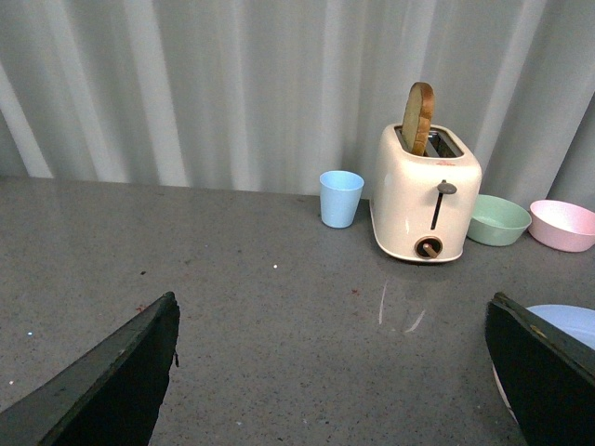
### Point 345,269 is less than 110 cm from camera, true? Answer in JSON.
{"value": true}

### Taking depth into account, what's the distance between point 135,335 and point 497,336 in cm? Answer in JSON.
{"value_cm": 8.7}

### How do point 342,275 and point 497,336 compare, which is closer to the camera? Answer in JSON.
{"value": "point 497,336"}

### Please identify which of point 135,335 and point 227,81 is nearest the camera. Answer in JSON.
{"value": "point 135,335"}

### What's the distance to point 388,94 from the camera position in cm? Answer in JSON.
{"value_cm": 66.5}

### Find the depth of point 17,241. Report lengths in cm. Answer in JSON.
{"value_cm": 61.3}

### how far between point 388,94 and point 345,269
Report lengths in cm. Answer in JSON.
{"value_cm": 33.3}

